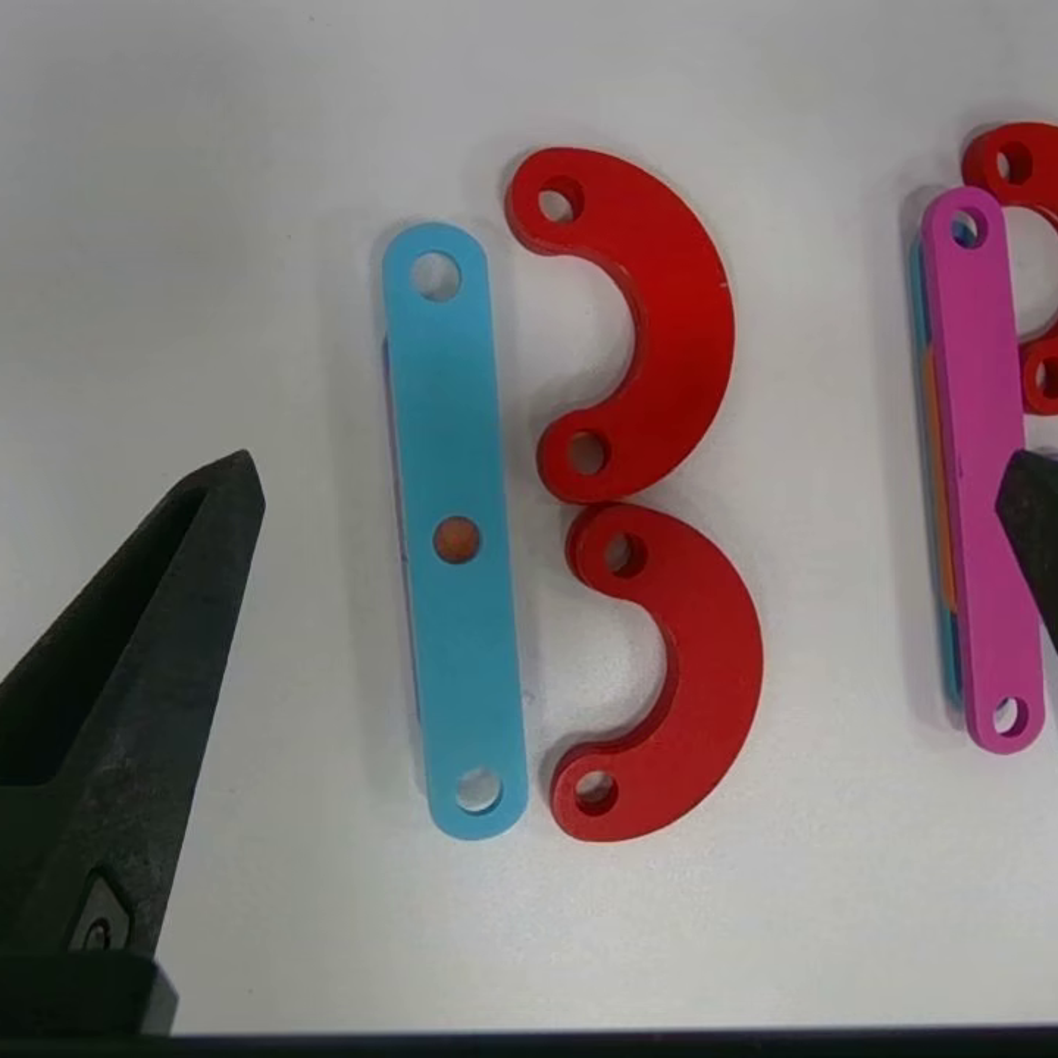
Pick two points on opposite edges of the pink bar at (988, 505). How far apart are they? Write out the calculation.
Physical span ≈ 13.0 cm
Edge pixels: (960, 189), (1011, 751)
Span in pixels = √((1011 − 960)² + (751 − 189)²) = 564 px
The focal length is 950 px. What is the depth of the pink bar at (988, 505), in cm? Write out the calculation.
Distance from the camera = focal length × physical span ÷ span in pixels = 950 × 13.0 ÷ 564 = 21.9 cm
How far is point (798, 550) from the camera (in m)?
0.217
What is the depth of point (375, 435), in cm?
19.0
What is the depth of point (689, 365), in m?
0.200
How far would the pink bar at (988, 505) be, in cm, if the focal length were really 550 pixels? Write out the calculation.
Distance from the camera = focal length × physical span ÷ span in pixels = 550 × 13.0 ÷ 564 = 12.7 cm
